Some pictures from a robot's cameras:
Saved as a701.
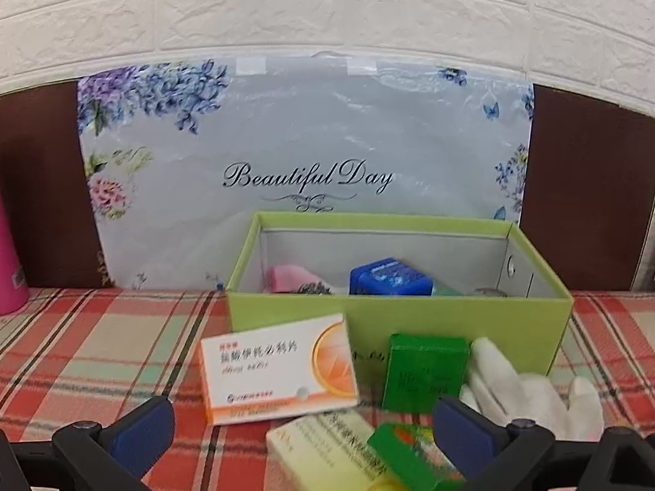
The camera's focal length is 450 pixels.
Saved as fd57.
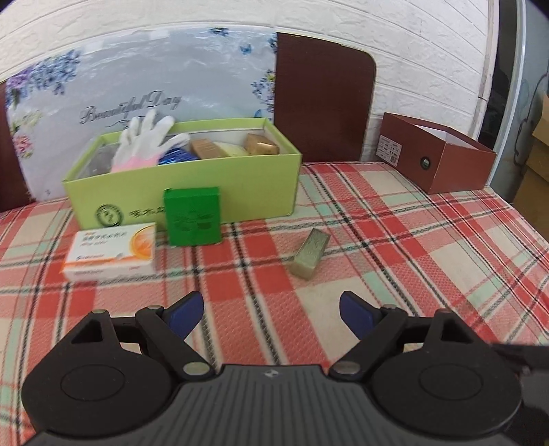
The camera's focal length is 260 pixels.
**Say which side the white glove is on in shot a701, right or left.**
right

